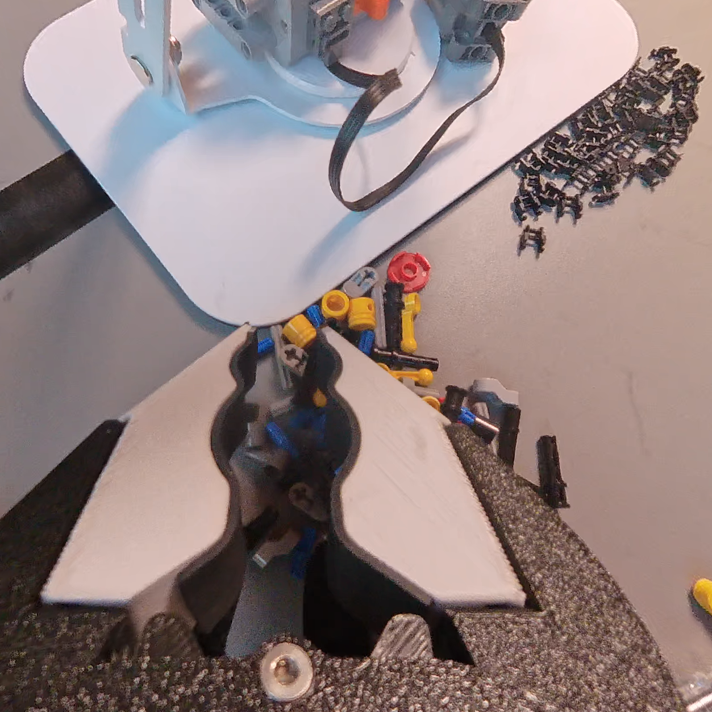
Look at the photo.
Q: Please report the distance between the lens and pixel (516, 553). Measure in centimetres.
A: 7.2 cm
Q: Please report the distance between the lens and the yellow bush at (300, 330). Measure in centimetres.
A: 15.9 cm
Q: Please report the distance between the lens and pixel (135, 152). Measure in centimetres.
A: 17.5 cm
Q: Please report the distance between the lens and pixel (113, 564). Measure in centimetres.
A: 6.1 cm
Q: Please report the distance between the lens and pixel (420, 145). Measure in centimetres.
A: 19.3 cm
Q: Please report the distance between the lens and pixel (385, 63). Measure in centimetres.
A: 19.3 cm
